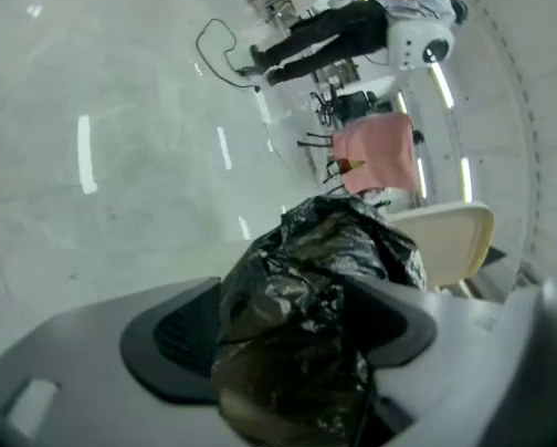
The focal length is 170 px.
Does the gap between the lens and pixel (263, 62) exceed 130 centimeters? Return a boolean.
false
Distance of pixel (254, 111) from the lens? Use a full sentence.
Pixel (254, 111) is at a depth of 73.9 centimeters.
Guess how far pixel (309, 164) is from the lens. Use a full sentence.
The range from the camera to pixel (309, 164) is 151.0 centimeters.
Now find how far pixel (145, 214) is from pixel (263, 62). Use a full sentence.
From pixel (263, 62) to pixel (145, 214) it is 110.8 centimeters.
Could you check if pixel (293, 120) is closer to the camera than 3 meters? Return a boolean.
true
